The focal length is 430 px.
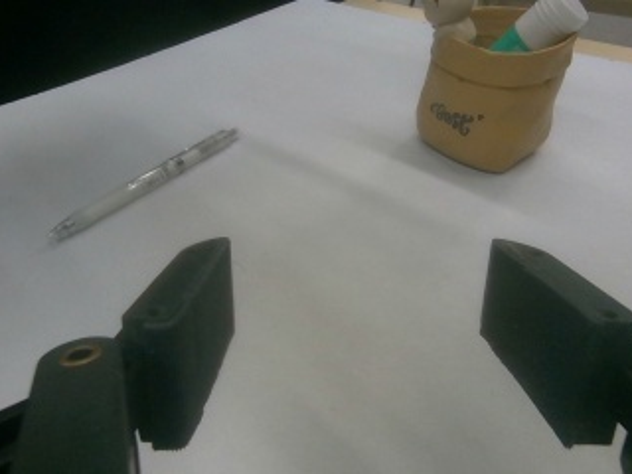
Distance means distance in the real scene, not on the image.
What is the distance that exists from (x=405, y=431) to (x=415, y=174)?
167 millimetres

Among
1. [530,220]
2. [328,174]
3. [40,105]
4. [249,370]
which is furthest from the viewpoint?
[40,105]

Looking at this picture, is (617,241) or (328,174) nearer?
(617,241)

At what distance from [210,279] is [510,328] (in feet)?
0.205

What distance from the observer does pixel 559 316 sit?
0.074 meters

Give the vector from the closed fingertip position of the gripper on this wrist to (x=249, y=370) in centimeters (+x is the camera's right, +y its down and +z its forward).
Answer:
(-3.9, 5.2, 7.6)

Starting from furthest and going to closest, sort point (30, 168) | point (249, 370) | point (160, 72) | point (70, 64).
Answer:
1. point (70, 64)
2. point (160, 72)
3. point (30, 168)
4. point (249, 370)

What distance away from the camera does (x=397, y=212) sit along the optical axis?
25.5cm

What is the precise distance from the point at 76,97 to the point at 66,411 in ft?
1.442

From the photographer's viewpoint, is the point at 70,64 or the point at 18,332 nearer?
the point at 18,332

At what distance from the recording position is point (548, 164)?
27.6 cm

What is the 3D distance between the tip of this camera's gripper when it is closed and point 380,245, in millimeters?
126

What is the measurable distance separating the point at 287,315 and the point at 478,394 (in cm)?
9.1

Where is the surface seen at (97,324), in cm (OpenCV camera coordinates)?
(-10.8, 4.4, 21.3)

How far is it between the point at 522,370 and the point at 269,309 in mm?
141

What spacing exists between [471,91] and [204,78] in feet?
0.910

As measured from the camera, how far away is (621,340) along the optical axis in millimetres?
66

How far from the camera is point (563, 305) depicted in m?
0.073

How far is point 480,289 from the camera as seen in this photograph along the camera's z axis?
0.209 metres

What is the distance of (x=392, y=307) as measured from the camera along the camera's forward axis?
0.674 feet

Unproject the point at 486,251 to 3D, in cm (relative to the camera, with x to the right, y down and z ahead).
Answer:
(9.0, 0.8, 22.6)

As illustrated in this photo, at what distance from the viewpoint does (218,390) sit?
18.2 cm

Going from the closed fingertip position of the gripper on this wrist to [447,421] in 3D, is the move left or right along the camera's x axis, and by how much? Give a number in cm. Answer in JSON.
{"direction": "right", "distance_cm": 4.1}

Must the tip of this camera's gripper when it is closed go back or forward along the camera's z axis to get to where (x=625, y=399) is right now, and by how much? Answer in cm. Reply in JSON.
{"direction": "back", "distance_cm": 4.6}

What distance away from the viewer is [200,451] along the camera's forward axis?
0.164 meters

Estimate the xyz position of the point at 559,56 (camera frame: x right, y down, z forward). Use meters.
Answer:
(0.130, -0.096, 0.225)

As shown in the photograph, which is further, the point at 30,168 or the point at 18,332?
the point at 30,168
